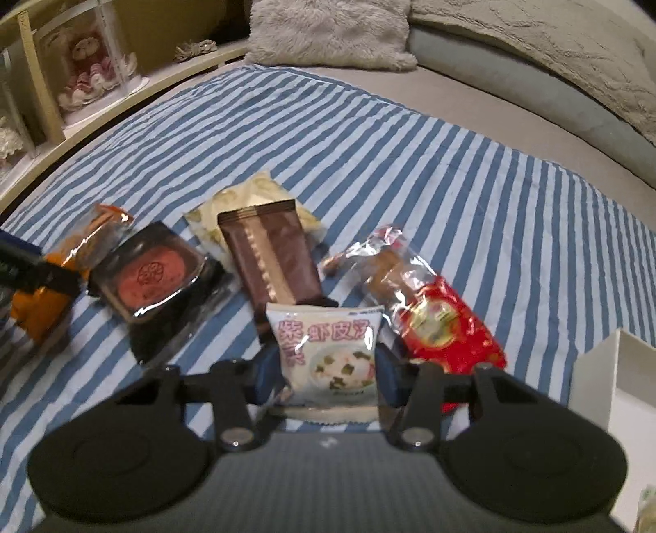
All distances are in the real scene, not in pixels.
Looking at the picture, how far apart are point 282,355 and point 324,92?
40.1 cm

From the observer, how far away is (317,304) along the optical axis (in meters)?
0.183

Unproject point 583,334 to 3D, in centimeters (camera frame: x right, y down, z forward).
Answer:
(20.5, 4.6, 17.8)

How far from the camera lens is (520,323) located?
0.617 feet

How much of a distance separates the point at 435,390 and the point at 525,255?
0.214 meters

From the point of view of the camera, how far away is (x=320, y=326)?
13.2 cm

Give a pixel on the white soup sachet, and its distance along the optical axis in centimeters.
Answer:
[328,352], 12.9 centimeters

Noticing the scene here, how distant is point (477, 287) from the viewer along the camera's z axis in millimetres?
208

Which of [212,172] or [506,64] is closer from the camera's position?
[212,172]

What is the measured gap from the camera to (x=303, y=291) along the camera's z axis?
0.182m

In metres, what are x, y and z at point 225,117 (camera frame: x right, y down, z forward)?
(-0.132, -0.204, 0.334)

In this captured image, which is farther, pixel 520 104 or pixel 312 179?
pixel 520 104

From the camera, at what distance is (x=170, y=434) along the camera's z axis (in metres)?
0.052

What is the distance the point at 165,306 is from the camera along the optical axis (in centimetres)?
16.2

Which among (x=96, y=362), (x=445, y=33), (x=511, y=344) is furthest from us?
(x=445, y=33)

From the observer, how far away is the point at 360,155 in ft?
0.996

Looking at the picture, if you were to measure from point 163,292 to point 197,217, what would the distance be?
0.085m

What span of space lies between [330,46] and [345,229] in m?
0.476
